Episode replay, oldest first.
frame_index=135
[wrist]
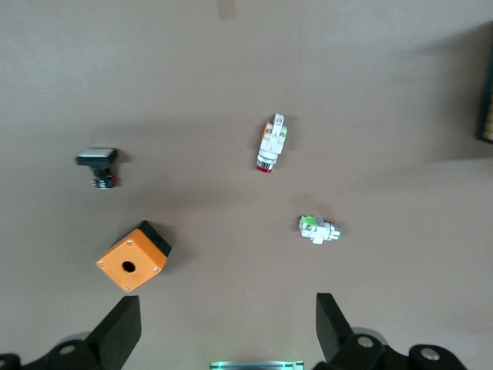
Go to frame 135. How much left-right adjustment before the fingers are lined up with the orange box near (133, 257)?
left by 16.6 centimeters

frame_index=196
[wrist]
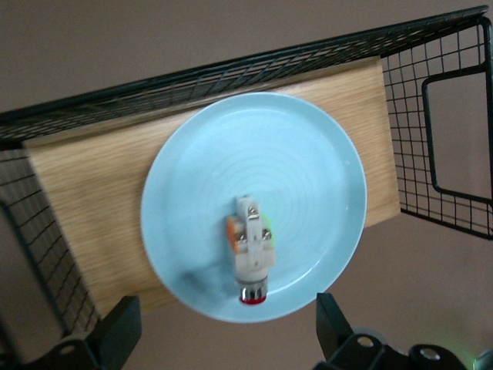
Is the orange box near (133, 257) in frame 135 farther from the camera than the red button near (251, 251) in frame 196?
yep

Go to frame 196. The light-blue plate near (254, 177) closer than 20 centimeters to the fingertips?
yep

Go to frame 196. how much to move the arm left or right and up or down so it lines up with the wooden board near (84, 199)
left by 11.1 centimeters, up by 4.8 centimeters

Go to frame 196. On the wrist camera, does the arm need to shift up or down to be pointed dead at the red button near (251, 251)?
up

